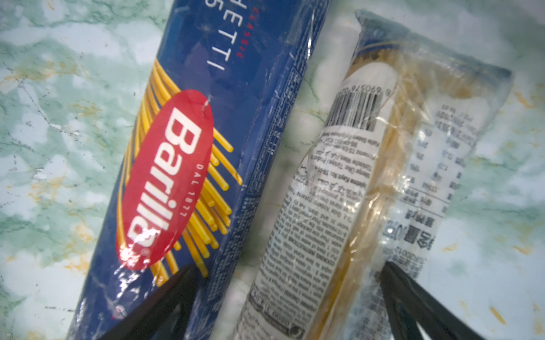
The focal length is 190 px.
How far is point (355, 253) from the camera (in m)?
0.087
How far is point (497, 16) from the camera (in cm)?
11.5
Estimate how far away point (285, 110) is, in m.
0.099
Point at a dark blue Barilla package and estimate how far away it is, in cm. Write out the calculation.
Location: (188, 162)
Opposite edges: (127, 146), (262, 190)
Span in the image = sqrt((262 - 127)**2 + (190 - 146)**2) = 142 px
True span ~ 6.9 cm
Depth = focal length * true span / span in the image = 190 * 6.9 / 142 = 9.2 cm
